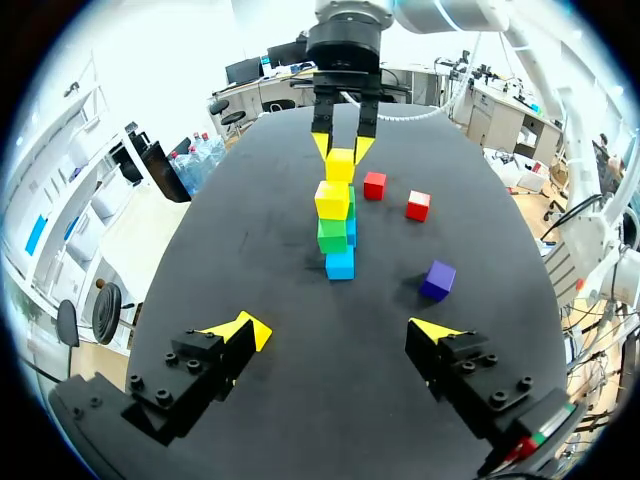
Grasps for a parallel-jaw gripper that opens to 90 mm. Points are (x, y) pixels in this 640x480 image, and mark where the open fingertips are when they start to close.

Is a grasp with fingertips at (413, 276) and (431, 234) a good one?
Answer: No

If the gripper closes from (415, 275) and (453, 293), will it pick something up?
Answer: Yes

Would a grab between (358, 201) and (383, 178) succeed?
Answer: Yes

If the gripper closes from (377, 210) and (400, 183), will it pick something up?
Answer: No

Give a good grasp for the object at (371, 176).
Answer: [[359, 187], [390, 192]]

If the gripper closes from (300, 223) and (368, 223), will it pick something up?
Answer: Yes

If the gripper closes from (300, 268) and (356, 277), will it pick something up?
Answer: No

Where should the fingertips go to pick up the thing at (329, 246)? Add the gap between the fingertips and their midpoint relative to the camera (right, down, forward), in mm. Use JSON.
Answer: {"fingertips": [[305, 220], [363, 220]], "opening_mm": 63, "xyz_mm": [5, -26, 227]}

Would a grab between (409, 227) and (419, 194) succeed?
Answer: Yes

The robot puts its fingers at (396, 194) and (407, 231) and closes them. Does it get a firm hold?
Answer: No

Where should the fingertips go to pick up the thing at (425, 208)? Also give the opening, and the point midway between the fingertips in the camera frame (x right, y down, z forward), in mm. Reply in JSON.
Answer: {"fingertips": [[400, 205], [433, 215]], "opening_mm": 52, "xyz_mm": [130, -51, 292]}

